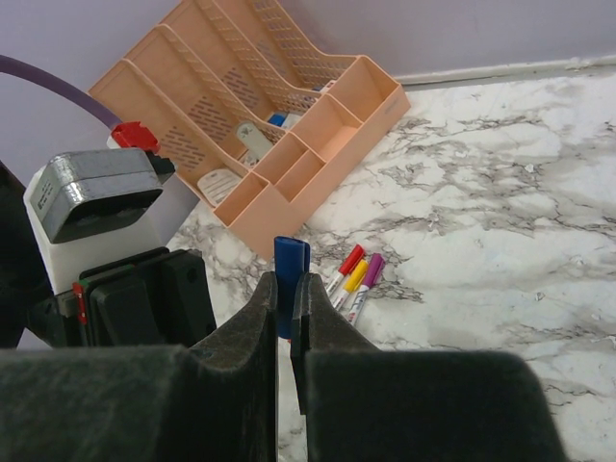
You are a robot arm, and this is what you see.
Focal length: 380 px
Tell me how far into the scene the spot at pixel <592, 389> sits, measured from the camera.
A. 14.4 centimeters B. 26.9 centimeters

B

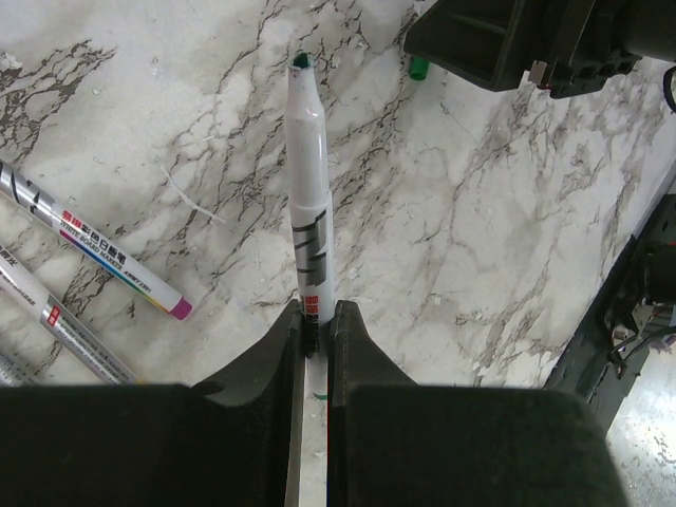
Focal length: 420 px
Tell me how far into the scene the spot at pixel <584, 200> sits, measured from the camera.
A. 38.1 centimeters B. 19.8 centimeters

A

